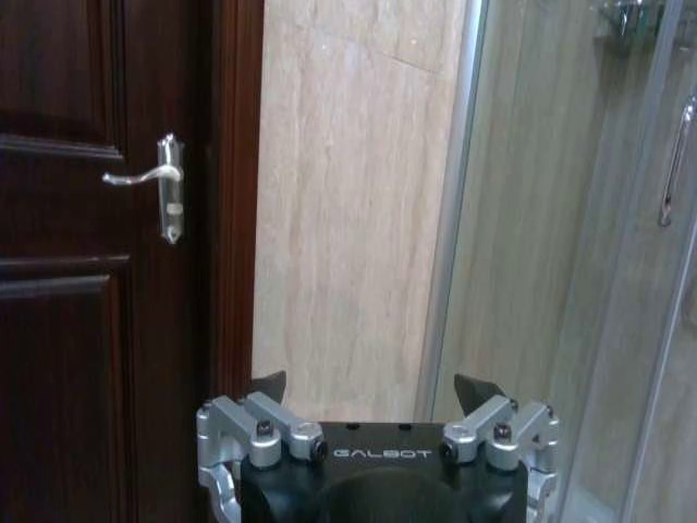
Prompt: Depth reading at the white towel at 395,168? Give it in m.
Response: I don't see the white towel anywhere in the frame.

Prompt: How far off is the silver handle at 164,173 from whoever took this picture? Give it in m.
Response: 0.590 metres, roughly.

